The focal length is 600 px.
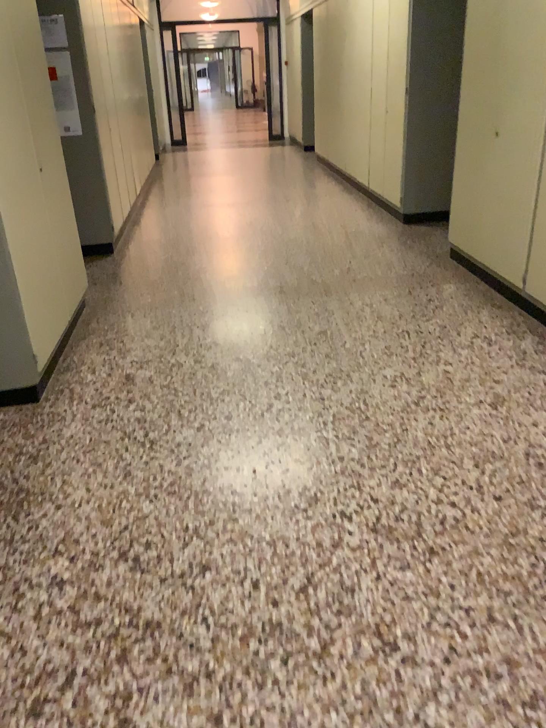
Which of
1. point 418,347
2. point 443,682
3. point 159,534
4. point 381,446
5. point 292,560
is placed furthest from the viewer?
point 418,347

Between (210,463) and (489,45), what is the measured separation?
3.04m

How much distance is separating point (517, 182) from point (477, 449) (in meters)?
1.80

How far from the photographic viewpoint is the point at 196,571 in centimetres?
182

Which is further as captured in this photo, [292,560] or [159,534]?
[159,534]

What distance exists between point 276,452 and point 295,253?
277 centimetres

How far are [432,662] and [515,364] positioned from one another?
6.09ft

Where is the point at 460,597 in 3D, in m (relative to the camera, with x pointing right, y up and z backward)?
(0.54, -0.68, -1.71)

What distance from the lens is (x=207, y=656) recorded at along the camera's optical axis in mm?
1562

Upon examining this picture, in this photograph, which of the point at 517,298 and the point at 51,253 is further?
the point at 517,298

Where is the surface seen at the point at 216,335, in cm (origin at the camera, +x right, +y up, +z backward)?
(-32, 12, -347)

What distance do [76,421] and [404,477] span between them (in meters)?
1.44

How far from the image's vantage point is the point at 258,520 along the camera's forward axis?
2029 millimetres

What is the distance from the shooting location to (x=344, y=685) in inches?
58.3

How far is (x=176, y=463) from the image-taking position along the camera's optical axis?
235cm

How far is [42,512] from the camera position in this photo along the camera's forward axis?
2117 millimetres

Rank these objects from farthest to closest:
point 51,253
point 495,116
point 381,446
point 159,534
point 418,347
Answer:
1. point 495,116
2. point 418,347
3. point 51,253
4. point 381,446
5. point 159,534

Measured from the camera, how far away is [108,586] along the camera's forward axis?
1.78 metres

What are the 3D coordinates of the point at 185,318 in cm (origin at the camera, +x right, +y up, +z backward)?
(-54, 23, -372)

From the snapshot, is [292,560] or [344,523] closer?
[292,560]

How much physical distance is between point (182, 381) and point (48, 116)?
4.68 ft

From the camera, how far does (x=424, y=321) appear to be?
3.54 m

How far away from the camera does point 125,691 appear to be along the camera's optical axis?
1.48 metres
